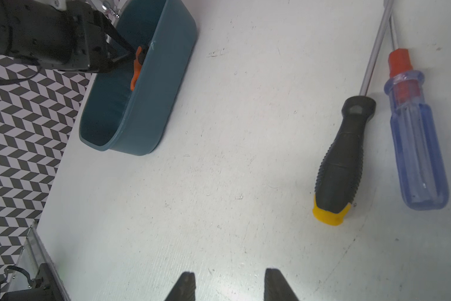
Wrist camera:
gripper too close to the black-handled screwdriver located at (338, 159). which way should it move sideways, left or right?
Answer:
left
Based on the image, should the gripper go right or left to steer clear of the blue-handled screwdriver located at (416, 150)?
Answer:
left
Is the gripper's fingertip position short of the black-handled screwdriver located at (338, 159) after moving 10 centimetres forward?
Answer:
no
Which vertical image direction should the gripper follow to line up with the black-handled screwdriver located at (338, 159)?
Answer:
up
